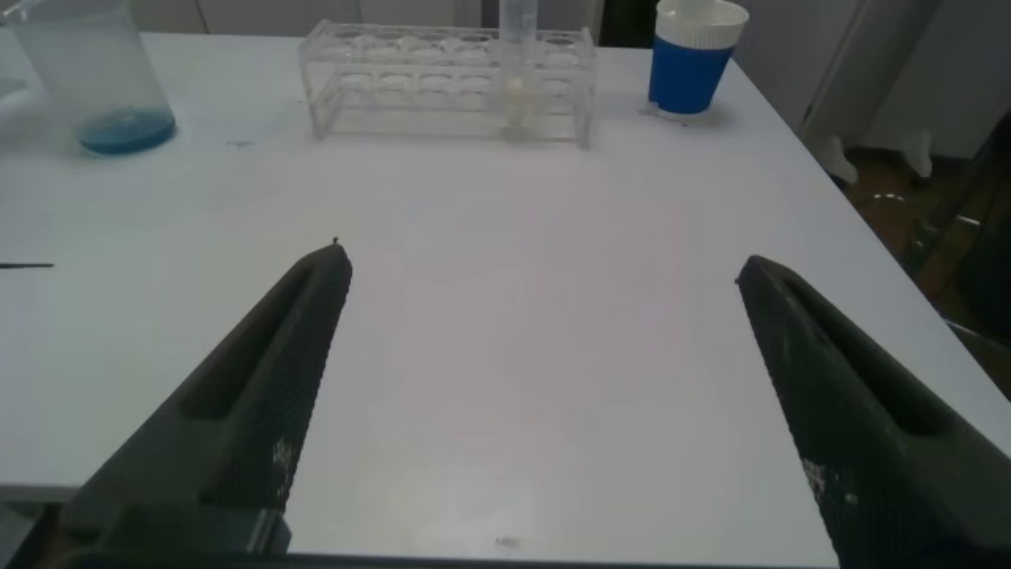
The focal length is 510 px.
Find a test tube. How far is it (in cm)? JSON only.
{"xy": [522, 62], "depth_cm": 41.6}
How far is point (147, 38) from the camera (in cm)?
60.1
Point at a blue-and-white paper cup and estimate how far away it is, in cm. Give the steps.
Location: (700, 24)
Endpoints: (653, 54), (726, 62)
Span in pixels = sqrt((726 - 653)^2 + (62 - 54)^2) = 73 px
True span: about 6.4 cm
Depth = focal length * true span / span in pixels = 510 * 6.4 / 73 = 44.7 cm
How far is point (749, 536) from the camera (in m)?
0.217
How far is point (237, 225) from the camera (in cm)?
35.5
